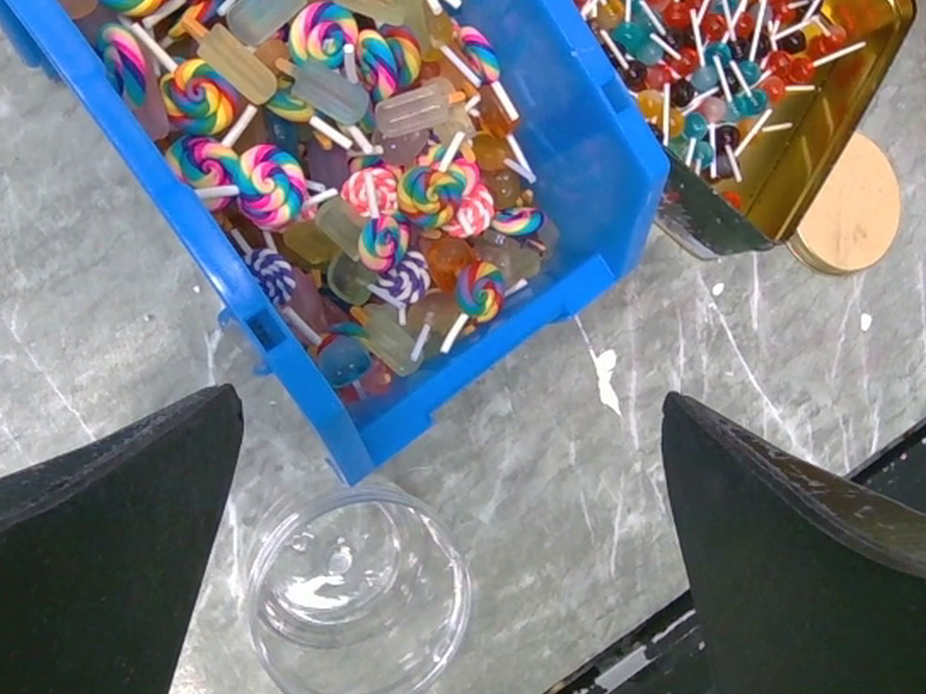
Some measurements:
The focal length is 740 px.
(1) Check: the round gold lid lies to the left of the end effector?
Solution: no
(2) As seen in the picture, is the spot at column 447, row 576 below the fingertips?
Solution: yes
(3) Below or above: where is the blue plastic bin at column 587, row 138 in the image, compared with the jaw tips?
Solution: above
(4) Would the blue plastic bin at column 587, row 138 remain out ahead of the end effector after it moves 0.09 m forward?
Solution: yes
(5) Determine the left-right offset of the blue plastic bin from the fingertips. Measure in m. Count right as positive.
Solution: +0.045
